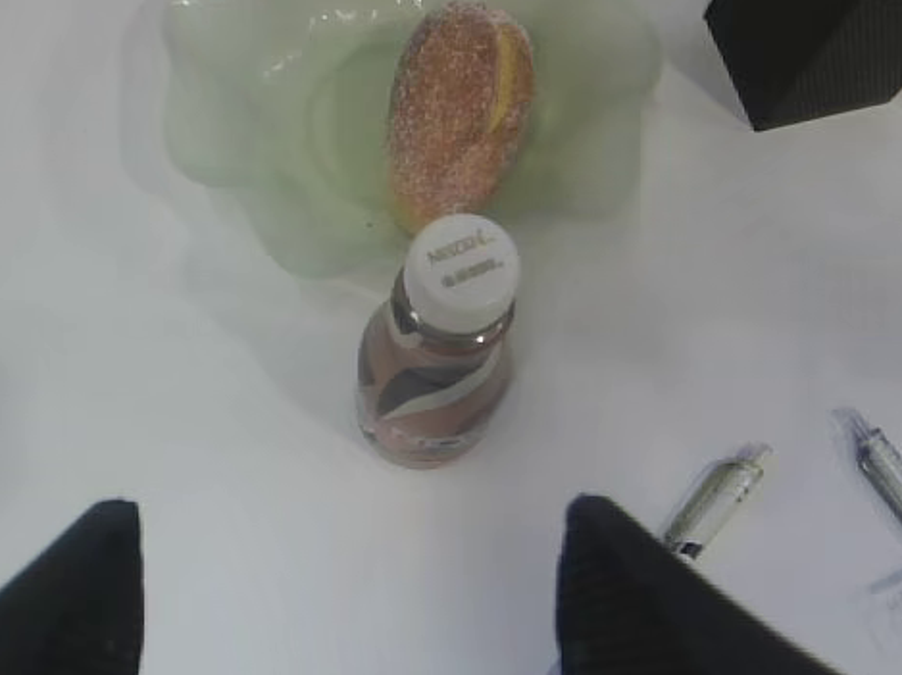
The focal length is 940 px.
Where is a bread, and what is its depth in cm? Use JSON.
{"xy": [462, 87], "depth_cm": 39.7}
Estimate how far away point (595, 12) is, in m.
0.434
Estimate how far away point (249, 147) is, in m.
0.439
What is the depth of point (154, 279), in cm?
43.6
